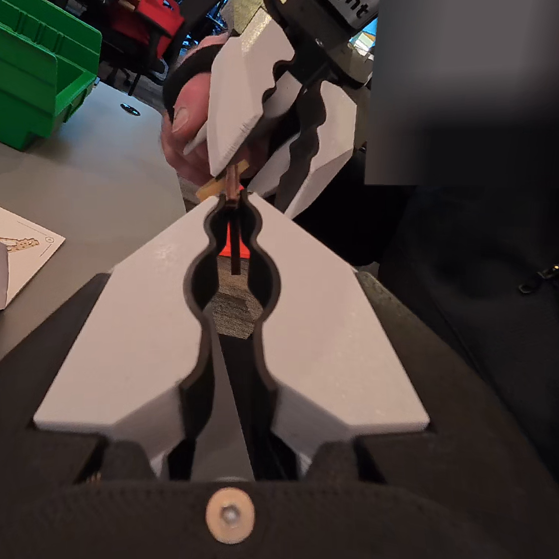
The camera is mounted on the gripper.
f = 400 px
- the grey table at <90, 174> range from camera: 39.5 centimetres
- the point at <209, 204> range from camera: 11.8 centimetres
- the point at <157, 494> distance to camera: 5.3 centimetres
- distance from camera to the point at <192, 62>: 17.7 centimetres
